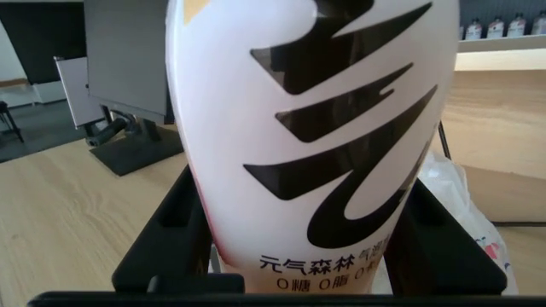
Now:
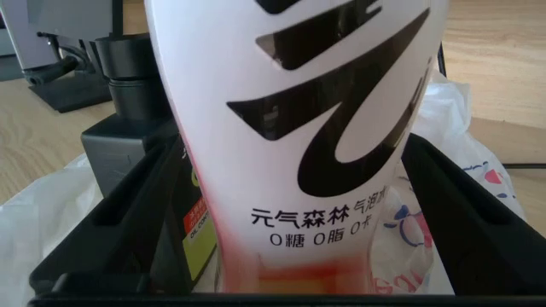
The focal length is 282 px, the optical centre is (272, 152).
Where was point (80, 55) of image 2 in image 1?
[127, 117]
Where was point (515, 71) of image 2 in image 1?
[515, 130]
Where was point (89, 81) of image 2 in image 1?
[137, 142]
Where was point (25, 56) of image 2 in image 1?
[81, 119]
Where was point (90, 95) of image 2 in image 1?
[142, 158]
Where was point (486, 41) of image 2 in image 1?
[485, 106]
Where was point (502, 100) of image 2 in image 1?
[507, 154]
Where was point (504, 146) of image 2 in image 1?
[514, 197]
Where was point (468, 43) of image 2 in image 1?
[469, 107]
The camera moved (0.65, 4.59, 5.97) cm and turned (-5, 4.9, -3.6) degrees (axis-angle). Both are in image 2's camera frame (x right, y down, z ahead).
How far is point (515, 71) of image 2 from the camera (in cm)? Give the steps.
Same point in image 1: (515, 130)
Lens distortion: small
With the camera's turn undone = (515, 130) rotated by (5, -4.9, 3.6) degrees = (479, 121)
Shift in y = 121 - 71 = 50 px
Pixels from centre = 121 - 152 = -31 px
Depth = (focal length * move down - pixels from centre * move ahead) / shift = (282 * 4.59 - (-31) * 5.97) / 50 = (1294.38 - (-185.07)) / 50 = 1479.45 / 50 = 29.6 cm
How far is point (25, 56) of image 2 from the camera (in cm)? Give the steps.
Same point in image 1: (81, 119)
Lens distortion: small
With the camera's turn undone = (81, 119) rotated by (5, -4.9, 3.6) degrees = (43, 77)
Shift in y = 77 - 56 = 21 px
Pixels from centre = 77 - 152 = -75 px
Depth = (focal length * move down - pixels from centre * move ahead) / shift = (282 * 4.59 - (-75) * 5.97) / 21 = (1294.38 - (-447.75)) / 21 = 1742.13 / 21 = 83.0 cm
